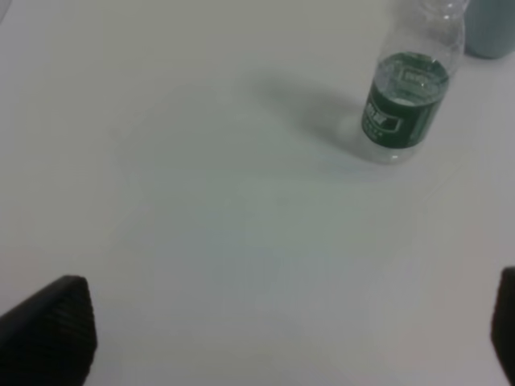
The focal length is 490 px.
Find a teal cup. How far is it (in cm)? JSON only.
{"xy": [488, 18], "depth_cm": 47.1}
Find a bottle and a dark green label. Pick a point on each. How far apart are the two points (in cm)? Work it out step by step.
Bottle: pixel (424, 44), depth ≈ 32.7 cm
Dark green label: pixel (410, 84), depth ≈ 34.3 cm
Offset in the image plane ≈ 2.3 cm
Depth offset = 34.3 - 32.7 = 1.6 cm
Distance = sqrt(offset in the image plane^2 + depth offset^2) = sqrt(2.3^2 + 1.6^2) = 2.8 cm
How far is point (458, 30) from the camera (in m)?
0.329
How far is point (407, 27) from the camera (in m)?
0.330
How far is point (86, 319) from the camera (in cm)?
12.0
